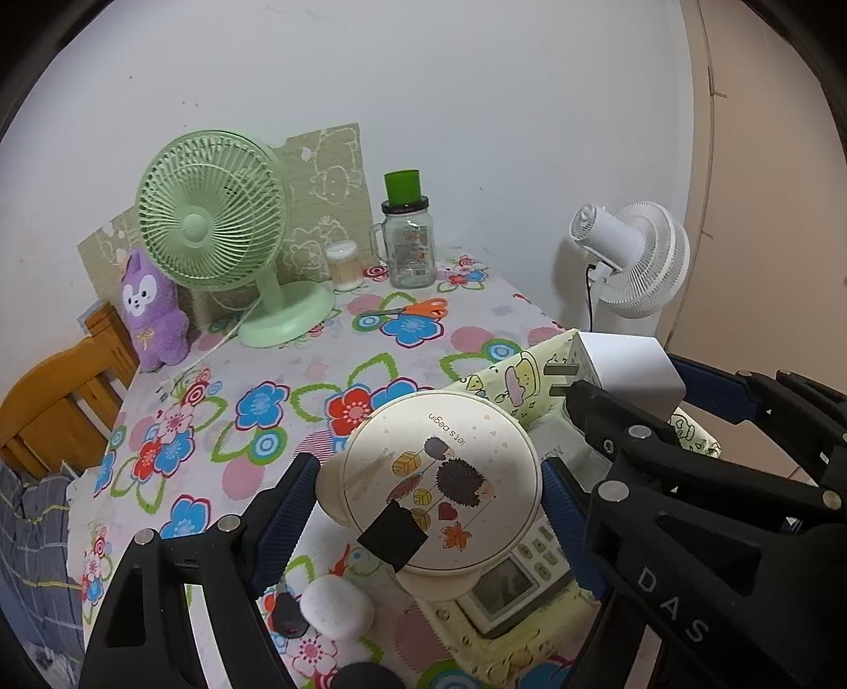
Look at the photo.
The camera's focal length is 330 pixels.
will need to grip the small cotton-swab jar, how wide is it 5.5cm
Which is the more faraway one, the green desk fan or the green lid? the green lid
Which is further into the scene, the purple plush toy or the small white case? the purple plush toy
Please compute the straight-line distance between the purple plush toy seen at (151, 313) and the green lid seen at (403, 188). 45.3cm
